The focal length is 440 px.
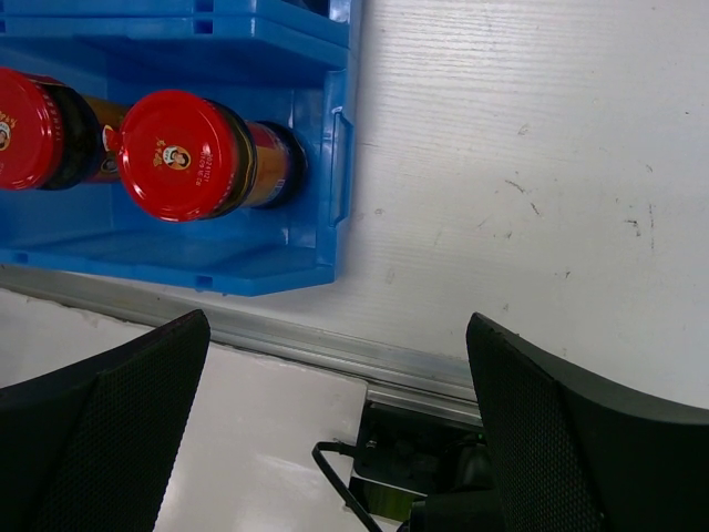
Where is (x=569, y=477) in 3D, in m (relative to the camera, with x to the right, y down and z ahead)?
(0.039, 0.037, 0.077)

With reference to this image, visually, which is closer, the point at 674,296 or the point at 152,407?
the point at 152,407

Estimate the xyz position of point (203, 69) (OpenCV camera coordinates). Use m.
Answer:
(-0.104, -0.139, 0.295)

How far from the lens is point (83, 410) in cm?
8.2

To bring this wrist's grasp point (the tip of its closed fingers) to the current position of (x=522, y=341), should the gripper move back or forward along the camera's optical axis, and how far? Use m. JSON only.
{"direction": "back", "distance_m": 0.036}

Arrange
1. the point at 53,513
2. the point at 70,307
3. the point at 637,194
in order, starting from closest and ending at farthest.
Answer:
the point at 53,513 → the point at 637,194 → the point at 70,307

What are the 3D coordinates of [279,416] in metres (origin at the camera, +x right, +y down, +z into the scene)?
(-0.068, 0.129, 0.390)

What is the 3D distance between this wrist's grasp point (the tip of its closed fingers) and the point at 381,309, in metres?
0.210

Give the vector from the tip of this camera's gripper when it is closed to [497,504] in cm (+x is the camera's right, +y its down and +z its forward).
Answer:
(8.9, 11.7, 9.8)

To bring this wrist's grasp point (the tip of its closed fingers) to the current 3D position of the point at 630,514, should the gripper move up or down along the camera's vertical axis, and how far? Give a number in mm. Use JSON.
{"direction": "down", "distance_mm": 20}

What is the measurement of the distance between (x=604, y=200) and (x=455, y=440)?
215 mm

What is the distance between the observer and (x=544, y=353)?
0.346 feet

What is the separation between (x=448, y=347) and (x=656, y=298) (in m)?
0.154

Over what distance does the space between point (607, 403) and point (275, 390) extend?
1.128ft

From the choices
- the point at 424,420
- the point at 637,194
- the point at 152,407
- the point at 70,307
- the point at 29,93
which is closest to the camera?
the point at 152,407

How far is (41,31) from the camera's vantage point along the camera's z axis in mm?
249

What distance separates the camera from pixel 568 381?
87mm

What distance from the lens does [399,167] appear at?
1.087ft

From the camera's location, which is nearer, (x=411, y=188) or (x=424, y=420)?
(x=411, y=188)

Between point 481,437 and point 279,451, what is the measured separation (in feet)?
0.596

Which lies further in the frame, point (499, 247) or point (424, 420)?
point (424, 420)

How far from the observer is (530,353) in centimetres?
10.5

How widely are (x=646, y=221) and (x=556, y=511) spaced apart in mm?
287

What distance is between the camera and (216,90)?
0.343m

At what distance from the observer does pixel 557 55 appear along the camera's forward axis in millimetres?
293

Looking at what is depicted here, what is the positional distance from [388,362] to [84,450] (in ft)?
0.976

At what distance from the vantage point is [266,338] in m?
0.385
